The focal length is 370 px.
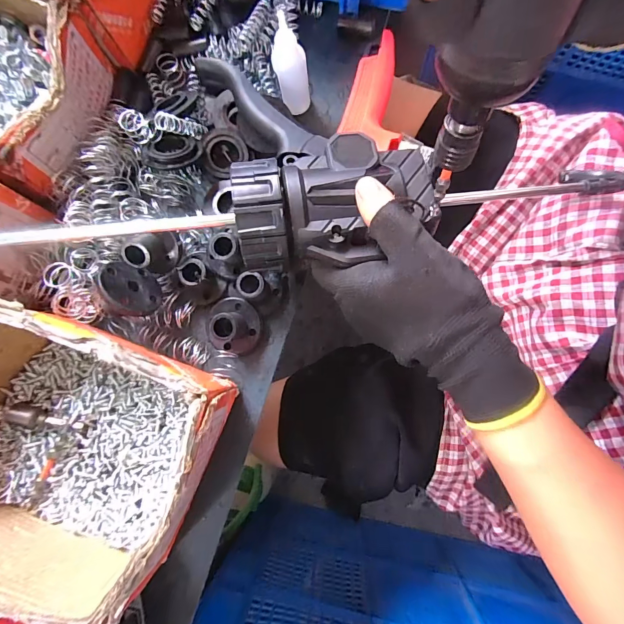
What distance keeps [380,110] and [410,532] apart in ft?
2.602

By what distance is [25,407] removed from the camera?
272 mm

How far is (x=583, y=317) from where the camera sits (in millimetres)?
280

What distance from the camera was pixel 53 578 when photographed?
0.234 metres

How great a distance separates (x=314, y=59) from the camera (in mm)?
330

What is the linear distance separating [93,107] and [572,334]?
42.2 centimetres

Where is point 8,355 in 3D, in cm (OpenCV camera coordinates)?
(-20.4, 2.8, 26.7)

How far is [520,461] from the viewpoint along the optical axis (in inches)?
7.48

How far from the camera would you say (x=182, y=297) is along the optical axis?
29.5 cm

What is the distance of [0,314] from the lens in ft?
0.759

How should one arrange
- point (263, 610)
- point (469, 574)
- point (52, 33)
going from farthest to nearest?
point (469, 574)
point (263, 610)
point (52, 33)

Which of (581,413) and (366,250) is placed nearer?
(366,250)

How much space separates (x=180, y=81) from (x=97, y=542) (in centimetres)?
36.6

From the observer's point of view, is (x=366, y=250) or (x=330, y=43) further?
(x=330, y=43)

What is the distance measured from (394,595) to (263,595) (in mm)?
197

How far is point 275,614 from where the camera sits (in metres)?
0.480

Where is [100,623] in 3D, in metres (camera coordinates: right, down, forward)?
(-0.104, 0.155, 0.199)

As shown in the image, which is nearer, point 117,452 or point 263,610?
point 117,452

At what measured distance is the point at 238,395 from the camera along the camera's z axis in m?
0.286

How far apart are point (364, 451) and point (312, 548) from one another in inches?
15.38

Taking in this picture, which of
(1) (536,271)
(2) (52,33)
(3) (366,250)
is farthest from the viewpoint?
(1) (536,271)

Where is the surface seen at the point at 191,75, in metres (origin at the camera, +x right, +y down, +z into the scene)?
(-0.105, -0.209, 0.327)

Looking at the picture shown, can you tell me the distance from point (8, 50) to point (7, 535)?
349 mm
